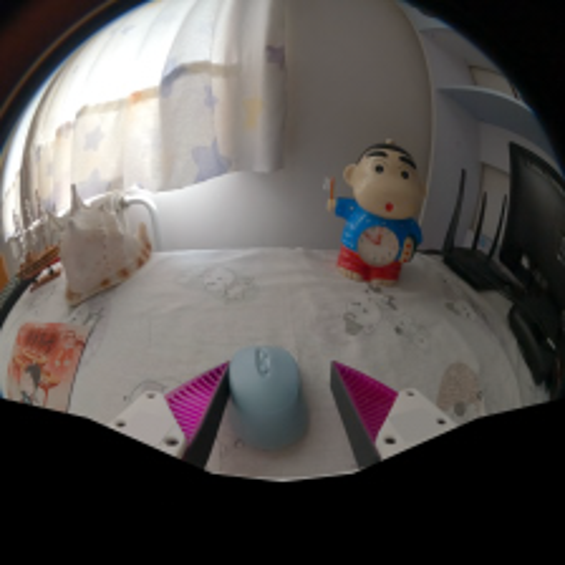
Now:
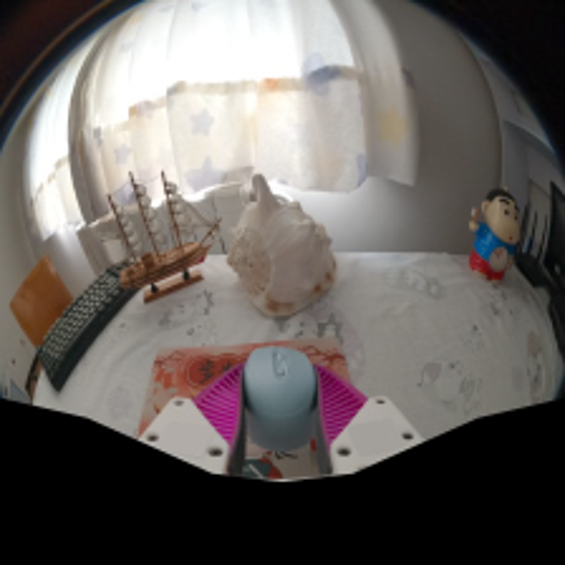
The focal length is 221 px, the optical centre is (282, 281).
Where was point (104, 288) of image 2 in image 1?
[15, 279]
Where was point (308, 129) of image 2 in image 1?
[156, 132]
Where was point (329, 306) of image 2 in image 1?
[106, 300]
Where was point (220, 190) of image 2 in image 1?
[99, 198]
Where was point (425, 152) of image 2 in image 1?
[303, 136]
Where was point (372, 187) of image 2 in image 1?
[235, 183]
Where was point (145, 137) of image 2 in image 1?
[61, 154]
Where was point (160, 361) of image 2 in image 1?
[20, 329]
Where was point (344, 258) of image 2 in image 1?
[158, 256]
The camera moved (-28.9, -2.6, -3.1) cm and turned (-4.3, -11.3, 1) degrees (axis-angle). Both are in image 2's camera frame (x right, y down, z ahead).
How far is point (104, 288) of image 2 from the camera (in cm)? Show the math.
Match in image 1: (15, 279)
Lens distortion: too large to triangulate
Depth by eye ≈ 34.4 cm
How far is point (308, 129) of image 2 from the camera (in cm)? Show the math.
Match in image 1: (156, 132)
Lens distortion: too large to triangulate
Depth by eye ≈ 41.6 cm
